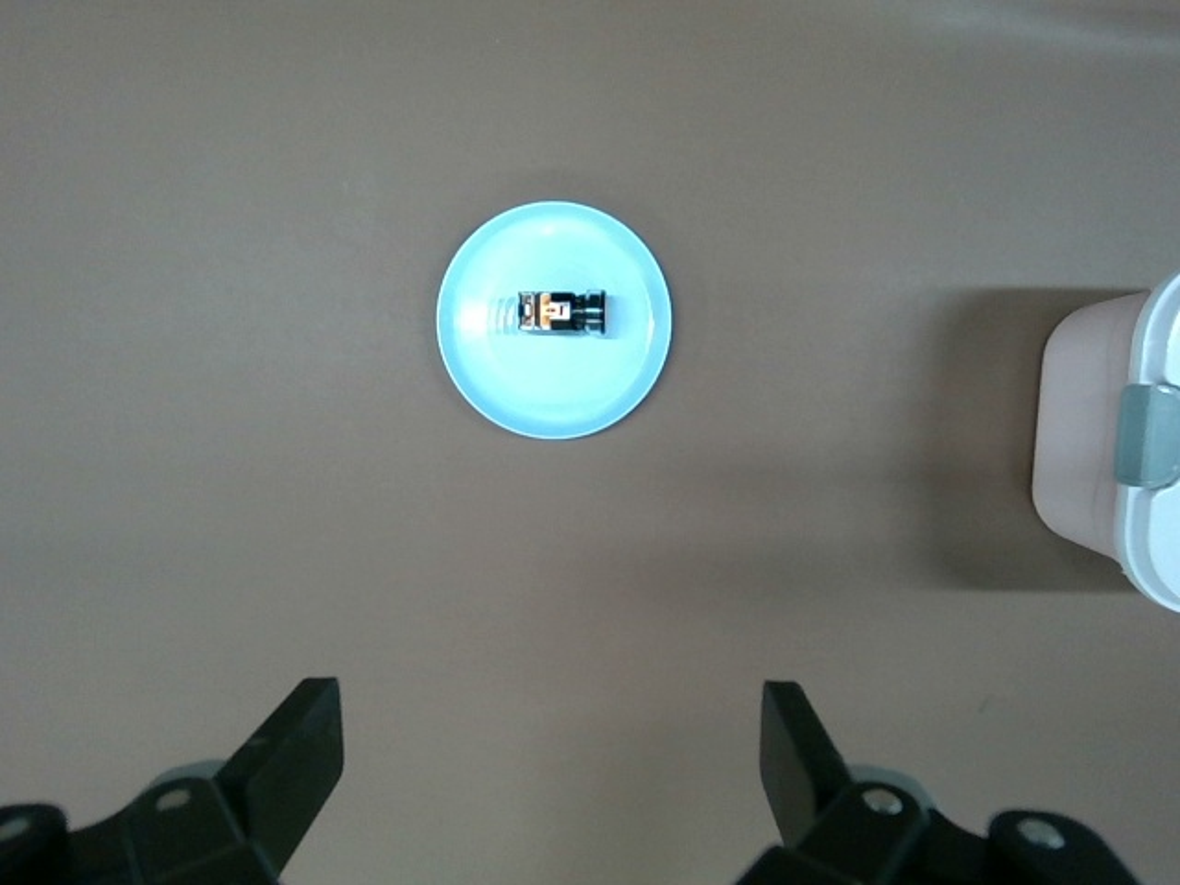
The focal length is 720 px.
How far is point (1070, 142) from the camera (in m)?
0.578
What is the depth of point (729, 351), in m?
0.590
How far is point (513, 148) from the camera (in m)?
0.569
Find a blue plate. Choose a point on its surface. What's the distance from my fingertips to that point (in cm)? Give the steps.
Where the fingertips would meet: at (551, 720), depth ≈ 16.4 cm
Blue plate: at (542, 386), depth ≈ 58.4 cm
Ahead = object depth − fingertip depth = 58.4 − 16.4 = 42.0 cm
Right of the fingertips ≈ -3.3 cm
Down from the fingertips ≈ -11.5 cm
Straight-line distance = √(ahead² + right² + down²) = √(42.0² + (-3.3)² + (-11.5)²) = 43.7 cm
